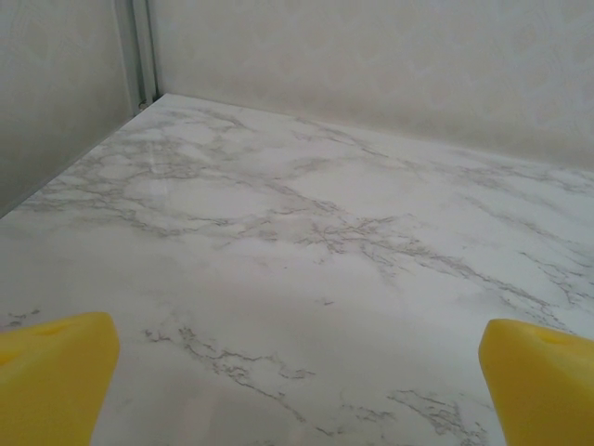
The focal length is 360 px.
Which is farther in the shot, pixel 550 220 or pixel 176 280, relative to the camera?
pixel 550 220

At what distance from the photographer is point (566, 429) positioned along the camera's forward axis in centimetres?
6.6

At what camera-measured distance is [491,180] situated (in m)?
0.388

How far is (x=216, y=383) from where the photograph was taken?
0.187 meters

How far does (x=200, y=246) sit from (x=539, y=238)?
0.951ft

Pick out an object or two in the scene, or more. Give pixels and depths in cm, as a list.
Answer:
- bare table (306, 233): 28.6 cm

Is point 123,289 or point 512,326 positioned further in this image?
point 123,289

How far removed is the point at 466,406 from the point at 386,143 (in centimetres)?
30.2

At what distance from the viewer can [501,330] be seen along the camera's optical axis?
0.280 ft

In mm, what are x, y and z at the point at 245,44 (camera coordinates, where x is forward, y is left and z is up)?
(449, 63, 220)

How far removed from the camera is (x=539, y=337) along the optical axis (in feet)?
0.256

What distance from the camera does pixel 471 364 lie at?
21.3cm

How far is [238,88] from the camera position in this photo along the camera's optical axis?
1.596 feet

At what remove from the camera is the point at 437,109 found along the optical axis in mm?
451

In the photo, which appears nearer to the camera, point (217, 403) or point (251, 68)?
point (217, 403)

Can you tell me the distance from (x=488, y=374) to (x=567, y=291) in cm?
23.8

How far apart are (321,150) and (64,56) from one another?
0.276 meters

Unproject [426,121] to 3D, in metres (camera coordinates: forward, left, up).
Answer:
(0.462, -0.167, 0.128)
